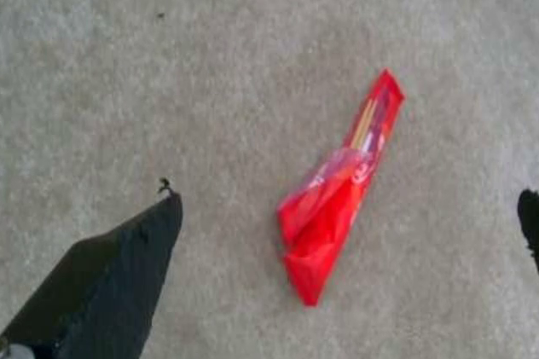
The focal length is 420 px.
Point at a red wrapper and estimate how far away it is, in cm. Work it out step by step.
Pixel: (316, 215)
Edges: (288, 274), (376, 80)
Apparent size = sqrt((376 - 288)^2 + (274 - 80)^2) = 213 px
Real size: about 22.1 cm
Depth = focal length * real size / apparent size = 420 * 22.1 / 213 = 43.6 cm
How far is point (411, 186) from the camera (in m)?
0.509
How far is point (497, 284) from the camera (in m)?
0.538
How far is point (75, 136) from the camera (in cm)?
34.7
